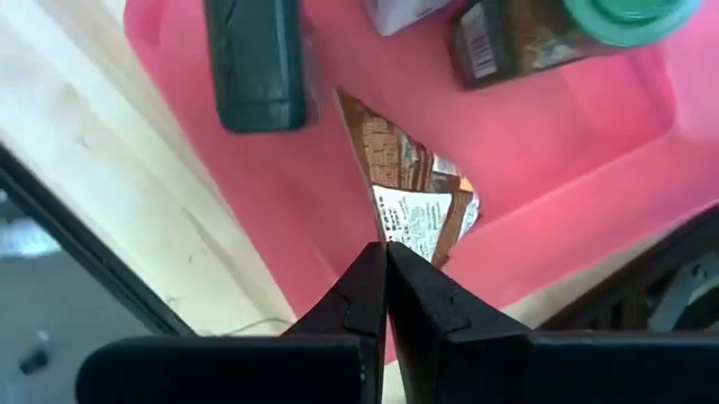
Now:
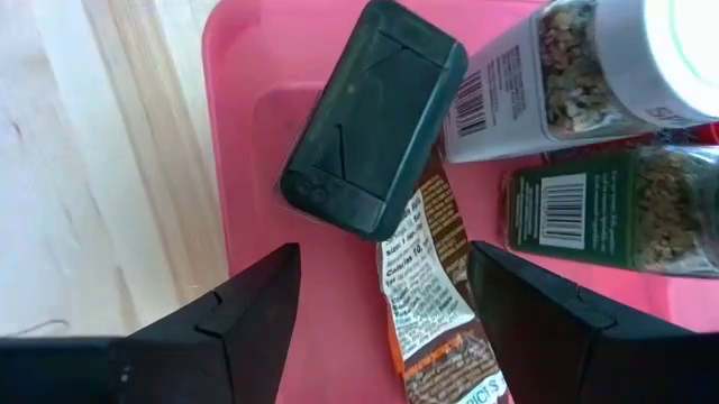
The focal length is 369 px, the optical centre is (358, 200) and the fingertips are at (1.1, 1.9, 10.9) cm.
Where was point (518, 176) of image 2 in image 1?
[452, 23]
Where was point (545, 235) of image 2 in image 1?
[477, 68]
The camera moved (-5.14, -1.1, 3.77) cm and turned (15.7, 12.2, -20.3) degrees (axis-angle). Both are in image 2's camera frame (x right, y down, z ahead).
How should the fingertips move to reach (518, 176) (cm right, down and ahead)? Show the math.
Match in image 1: (452, 23)
Lens distortion: small
Without the rotation = (452, 23) rotated by (-15.7, -12.2, 20.3) degrees = (401, 163)
Parallax in x = 401 - 518 = -117 px
Pixels from centre = 401 - 358 = 43 px
Depth = (focal length · move right - pixels from centre · move ahead) / parallax = (369 · (-5.14) - 43 · 3.77) / (-117) = (-1896.66 - 162.11) / (-117) = -2058.77 / (-117) = 17.6 cm
Right of the camera = (x - centre x) · depth / focal length = (518 - 358) · 17.6 / 369 = 7.6 cm
Down from the camera = (y - centre y) · depth / focal length = (176 - 200) · 17.6 / 369 = -1.1 cm
From the fingertips = (right, down, depth) - fingertips = (7.6, -1.1, 17.6) - (1.1, 1.9, 10.9) = (6.5, -3.0, 6.7) cm
Would the fingertips close on that exact spot? no
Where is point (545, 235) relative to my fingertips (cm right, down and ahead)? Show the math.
Match in image 1: (477, 68)
Lens distortion: small
Without the rotation = (477, 68) rotated by (-15.7, -12.2, 20.3) degrees = (410, 207)
Parallax in x = 410 - 545 = -135 px
Pixels from centre = 410 - 358 = 52 px
Depth = (focal length · move right - pixels from centre · move ahead) / parallax = (369 · (-5.14) - 52 · 3.77) / (-135) = (-1896.66 - 196.04) / (-135) = -2092.7 / (-135) = 15.5 cm
Right of the camera = (x - centre x) · depth / focal length = (545 - 358) · 15.5 / 369 = 7.9 cm
Down from the camera = (y - centre y) · depth / focal length = (235 - 200) · 15.5 / 369 = 1.5 cm
From the fingertips = (right, down, depth) - fingertips = (7.9, 1.5, 15.5) - (1.1, 1.9, 10.9) = (6.8, -0.4, 4.6) cm
Would the fingertips close on that exact spot? no
